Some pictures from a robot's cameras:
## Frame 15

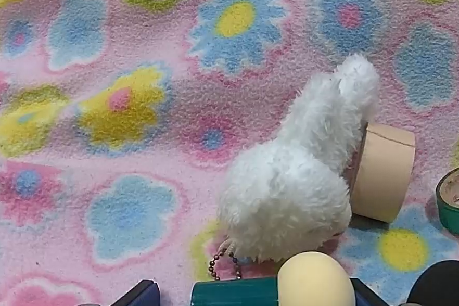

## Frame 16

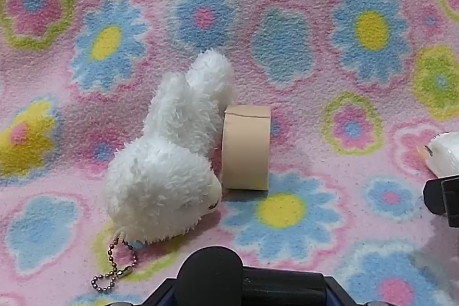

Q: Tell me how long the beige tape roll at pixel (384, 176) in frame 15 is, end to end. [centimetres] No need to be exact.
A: 5
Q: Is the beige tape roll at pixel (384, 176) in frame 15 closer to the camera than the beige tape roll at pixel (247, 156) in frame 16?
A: Yes
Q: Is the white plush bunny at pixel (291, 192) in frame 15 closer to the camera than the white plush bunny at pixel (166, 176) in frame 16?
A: Yes
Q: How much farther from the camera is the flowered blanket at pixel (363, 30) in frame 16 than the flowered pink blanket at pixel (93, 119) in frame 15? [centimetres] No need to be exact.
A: 4
